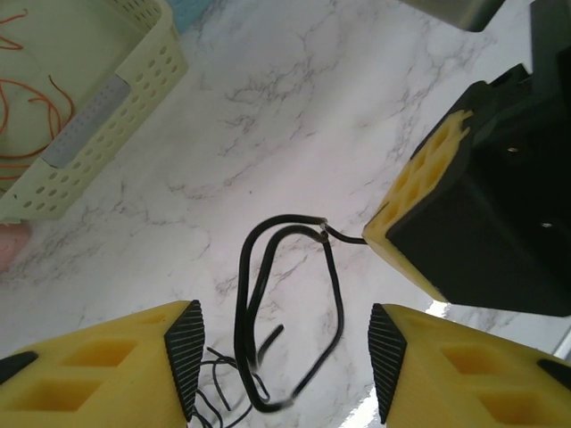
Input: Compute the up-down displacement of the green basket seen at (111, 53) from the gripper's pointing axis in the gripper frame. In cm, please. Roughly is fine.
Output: Up by 5 cm.
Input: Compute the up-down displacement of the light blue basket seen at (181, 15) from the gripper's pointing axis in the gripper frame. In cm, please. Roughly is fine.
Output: Up by 8 cm.
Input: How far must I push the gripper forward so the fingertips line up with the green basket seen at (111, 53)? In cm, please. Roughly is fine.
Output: Roughly 29 cm.
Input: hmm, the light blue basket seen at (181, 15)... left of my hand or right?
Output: Left.
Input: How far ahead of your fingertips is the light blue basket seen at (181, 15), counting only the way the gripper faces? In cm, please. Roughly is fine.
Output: Roughly 29 cm.
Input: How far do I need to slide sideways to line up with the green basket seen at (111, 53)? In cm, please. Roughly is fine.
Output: Left by 17 cm.
